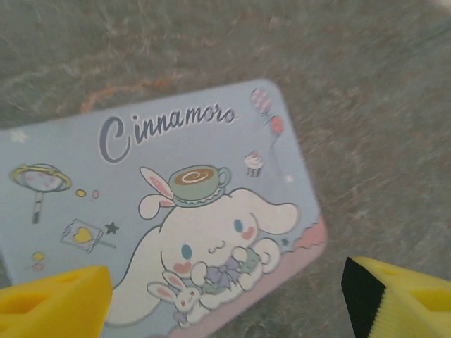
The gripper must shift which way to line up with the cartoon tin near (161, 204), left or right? Looks like left.
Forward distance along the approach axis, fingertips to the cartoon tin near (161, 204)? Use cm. 5.2cm forward.
